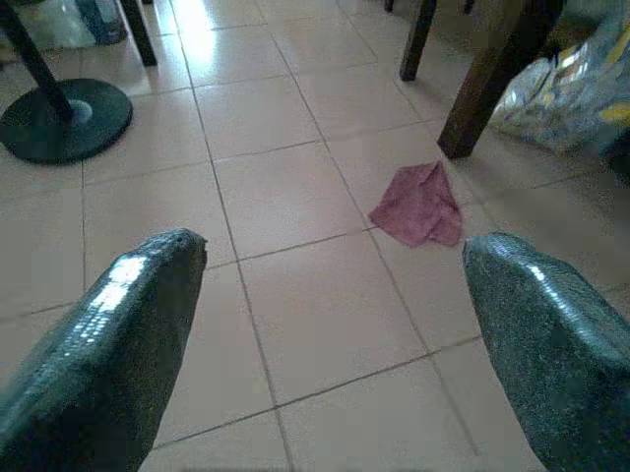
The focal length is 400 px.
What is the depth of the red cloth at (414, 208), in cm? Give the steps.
True size ≈ 20.9 cm
Endpoints: (369, 216), (456, 201)
Size in pixels = √((456 − 369)² + (216 − 201)²) = 88 px
Depth = focal length × true size ÷ size in pixels = 400 × 20.9 ÷ 88 = 95.0 cm
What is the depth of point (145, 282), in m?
0.069
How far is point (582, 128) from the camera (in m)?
0.952
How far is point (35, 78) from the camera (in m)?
0.868
